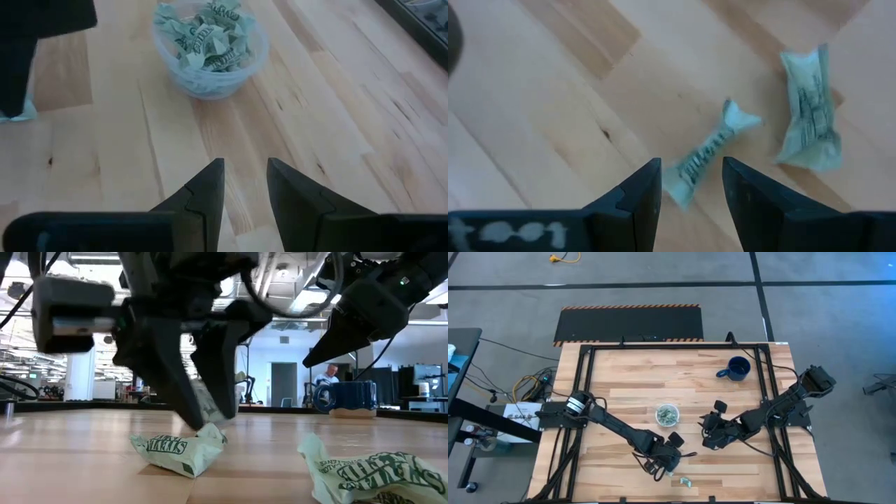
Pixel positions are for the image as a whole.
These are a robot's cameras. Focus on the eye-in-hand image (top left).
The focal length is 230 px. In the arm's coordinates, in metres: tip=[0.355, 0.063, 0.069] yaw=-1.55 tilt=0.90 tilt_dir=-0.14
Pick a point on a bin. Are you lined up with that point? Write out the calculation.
Bin: pixel (209, 48)
Spot straight below the gripper: (216, 203)
Offset right in the image ≈ -0.019 m
Offset up in the image ≈ 0.110 m
Image right, in the arm's axes = (cos(yaw), sin(yaw)) = (cos(-1.55), sin(-1.55)) = (0.021, -1.000)
Image up, in the arm's axes = (-sin(yaw), cos(yaw)) = (1.000, 0.021)
Move = offset right × image right + offset up × image up = -0.019 × (0.021, -1.000) + 0.110 × (1.000, 0.021) = (0.110, 0.021) m
Goal = tip + move = (0.355, 0.063) + (0.110, 0.021) = (0.465, 0.084) m
Distance to move = √(0.110² + 0.021²) = 0.112 m
Lined up (within 0.02 m)? 0.112 ≥ 0.02, so no
